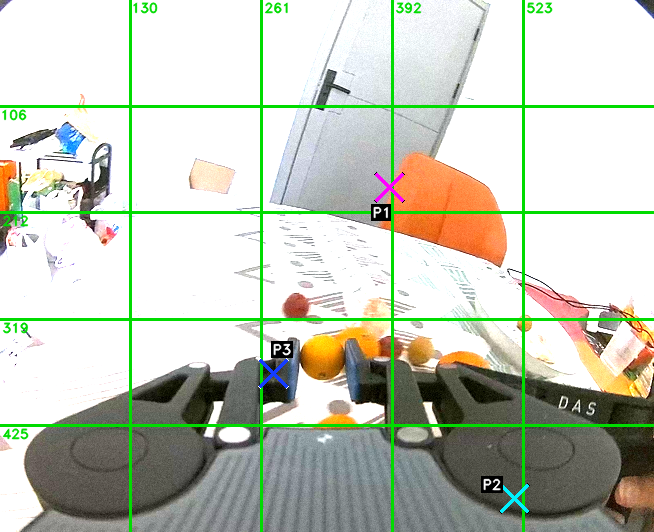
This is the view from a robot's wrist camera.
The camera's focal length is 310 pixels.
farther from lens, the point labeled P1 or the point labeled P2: the point labeled P1
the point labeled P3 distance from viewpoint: 4.0 in
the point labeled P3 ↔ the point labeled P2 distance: 3.3 in
